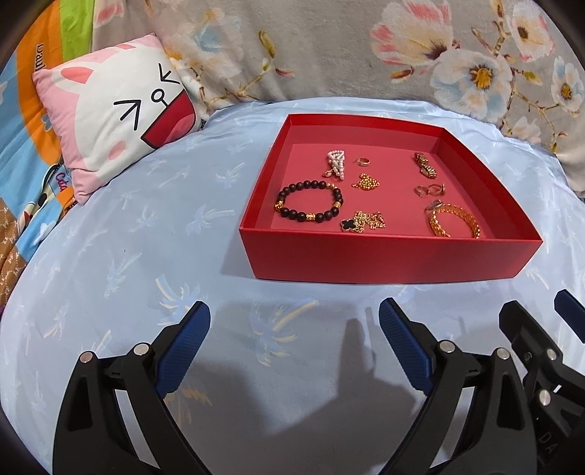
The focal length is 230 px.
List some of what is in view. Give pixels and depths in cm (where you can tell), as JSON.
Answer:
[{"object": "shallow red cardboard tray", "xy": [388, 257], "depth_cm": 12.7}, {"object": "gold chain-link bangle", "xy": [453, 221]}, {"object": "black clover charm", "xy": [348, 225], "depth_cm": 18.6}, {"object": "small gold rings", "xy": [430, 189]}]

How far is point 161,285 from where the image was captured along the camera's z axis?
158 mm

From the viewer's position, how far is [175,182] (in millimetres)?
272

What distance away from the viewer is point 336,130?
29.5 cm

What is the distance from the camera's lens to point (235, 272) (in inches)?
6.50

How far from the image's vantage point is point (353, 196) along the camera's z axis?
221 millimetres

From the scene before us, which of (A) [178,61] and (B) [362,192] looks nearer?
(B) [362,192]

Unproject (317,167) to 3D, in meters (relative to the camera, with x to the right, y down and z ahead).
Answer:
(0.030, -0.084, 0.264)

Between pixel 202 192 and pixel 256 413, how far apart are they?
229mm

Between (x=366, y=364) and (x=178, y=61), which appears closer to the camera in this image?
(x=366, y=364)

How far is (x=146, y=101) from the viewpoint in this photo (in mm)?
323

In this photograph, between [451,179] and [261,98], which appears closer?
[451,179]

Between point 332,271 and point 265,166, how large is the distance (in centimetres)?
9.7

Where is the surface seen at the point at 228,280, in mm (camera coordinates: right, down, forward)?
(-48, 32, 160)

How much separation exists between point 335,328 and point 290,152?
9.48 inches

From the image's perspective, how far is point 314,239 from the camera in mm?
122

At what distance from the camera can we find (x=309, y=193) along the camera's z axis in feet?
0.743

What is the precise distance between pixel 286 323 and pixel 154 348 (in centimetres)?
8.5
